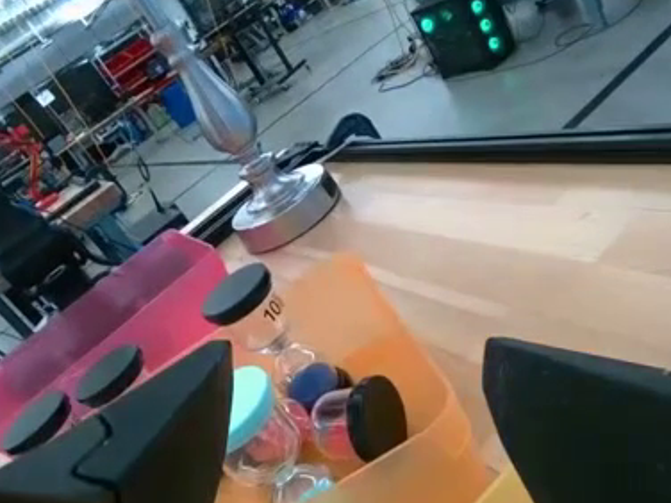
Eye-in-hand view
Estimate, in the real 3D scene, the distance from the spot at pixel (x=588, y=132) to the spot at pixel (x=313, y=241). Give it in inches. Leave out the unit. 10.8
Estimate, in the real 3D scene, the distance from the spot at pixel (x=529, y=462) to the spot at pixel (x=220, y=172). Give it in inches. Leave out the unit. 178.2
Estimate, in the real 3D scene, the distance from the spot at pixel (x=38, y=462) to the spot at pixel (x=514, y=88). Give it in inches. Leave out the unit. 128.2
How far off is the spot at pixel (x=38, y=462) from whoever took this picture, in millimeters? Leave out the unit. 60
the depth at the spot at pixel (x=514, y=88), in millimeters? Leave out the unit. 3049
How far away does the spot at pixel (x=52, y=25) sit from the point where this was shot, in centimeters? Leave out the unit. 407.3
